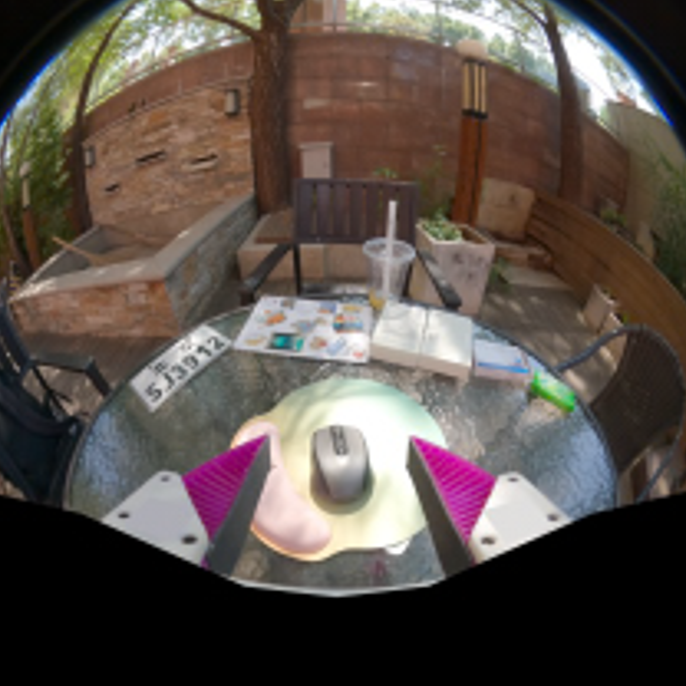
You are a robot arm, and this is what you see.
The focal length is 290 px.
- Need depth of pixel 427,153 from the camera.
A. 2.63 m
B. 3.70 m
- A.
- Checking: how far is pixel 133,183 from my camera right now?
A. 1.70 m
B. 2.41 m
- B.
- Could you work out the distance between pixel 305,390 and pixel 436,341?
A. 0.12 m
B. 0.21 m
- B.
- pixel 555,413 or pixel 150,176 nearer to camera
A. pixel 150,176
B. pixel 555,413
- B.
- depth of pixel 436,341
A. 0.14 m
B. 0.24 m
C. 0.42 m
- C.
